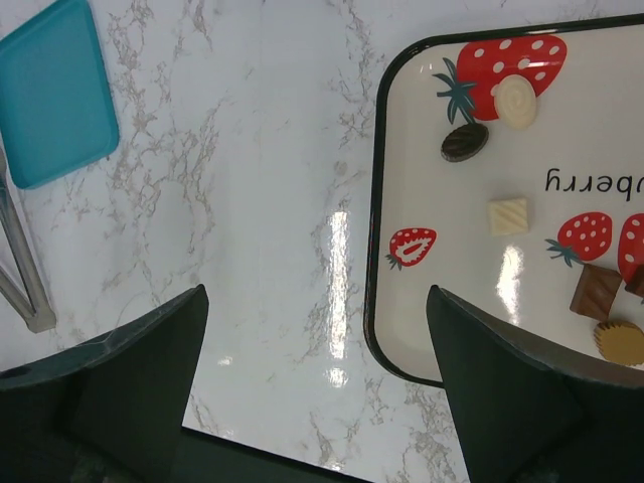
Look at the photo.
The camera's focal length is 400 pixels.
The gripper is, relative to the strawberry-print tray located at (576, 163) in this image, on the left.
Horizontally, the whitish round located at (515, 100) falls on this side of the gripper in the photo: right
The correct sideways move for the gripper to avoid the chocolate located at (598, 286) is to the left.
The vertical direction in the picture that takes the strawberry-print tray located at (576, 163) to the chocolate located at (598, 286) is down.
